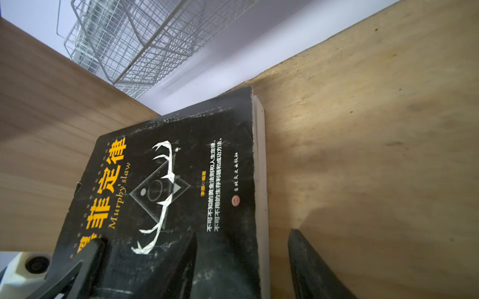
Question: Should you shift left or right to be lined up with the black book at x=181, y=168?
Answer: Left, judging by the image.

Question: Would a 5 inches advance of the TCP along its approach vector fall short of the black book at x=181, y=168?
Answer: no

